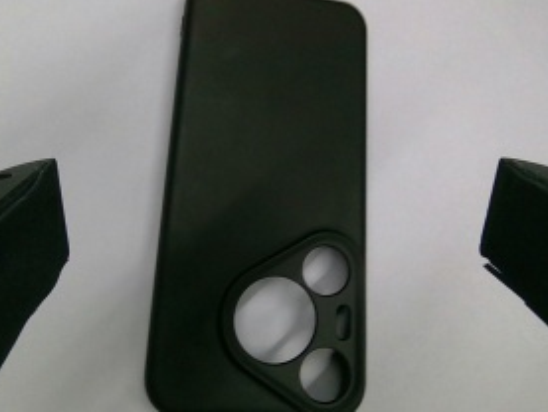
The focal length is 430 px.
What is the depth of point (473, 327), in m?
0.176
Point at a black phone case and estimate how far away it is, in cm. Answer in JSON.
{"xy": [266, 177], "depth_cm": 16.2}
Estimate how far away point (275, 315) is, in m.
0.162
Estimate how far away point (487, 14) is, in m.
0.210
